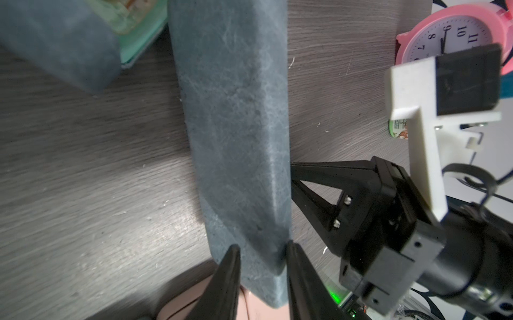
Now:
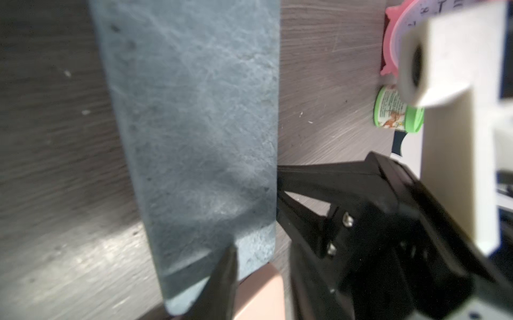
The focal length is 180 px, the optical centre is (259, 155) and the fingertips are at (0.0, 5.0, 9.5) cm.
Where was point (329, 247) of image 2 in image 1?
[334, 222]
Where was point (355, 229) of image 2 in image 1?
[352, 205]
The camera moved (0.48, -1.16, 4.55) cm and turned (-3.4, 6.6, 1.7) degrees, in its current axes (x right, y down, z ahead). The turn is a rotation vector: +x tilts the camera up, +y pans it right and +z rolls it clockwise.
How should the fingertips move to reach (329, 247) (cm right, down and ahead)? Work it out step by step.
Same point in image 1: (334, 222)
Lens distortion: small
Corrected for the turn = (334, 222) rotated by (3.4, -6.6, -1.7) degrees = (311, 206)
Disparity in y = 206 - 247 = -41 px
Pixels from centre = 206 - 155 = 51 px
Depth = (focal length * move down - pixels from centre * move ahead) / disparity = (180 * (-1.16) - 51 * 4.55) / (-41) = (-208.8 - 232.05) / (-41) = -440.85 / (-41) = 10.8 cm
Right of the camera ~ 4.2 cm
Down from the camera ~ 5.2 cm
Offset = (right, down, depth) - fingertips = (4.2, 5.2, 10.8) - (0.0, 5.0, 9.5) = (4.2, 0.2, 1.3) cm
If I closed now, would that point be between the fingertips? maybe
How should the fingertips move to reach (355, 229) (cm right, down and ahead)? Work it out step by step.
Same point in image 1: (352, 205)
Lens distortion: small
Corrected for the turn = (352, 205) rotated by (3.4, -6.6, -1.7) degrees = (327, 189)
Disparity in y = 189 - 229 = -40 px
Pixels from centre = 189 - 155 = 34 px
Depth = (focal length * move down - pixels from centre * move ahead) / disparity = (180 * (-1.16) - 34 * 4.55) / (-40) = (-208.8 - 154.7) / (-40) = -363.5 / (-40) = 9.1 cm
Right of the camera ~ 4.9 cm
Down from the camera ~ 3.5 cm
Offset = (right, down, depth) - fingertips = (4.9, 3.5, 9.1) - (0.0, 5.0, 9.5) = (4.9, -1.5, -0.4) cm
If I closed now, would that point be between the fingertips? maybe
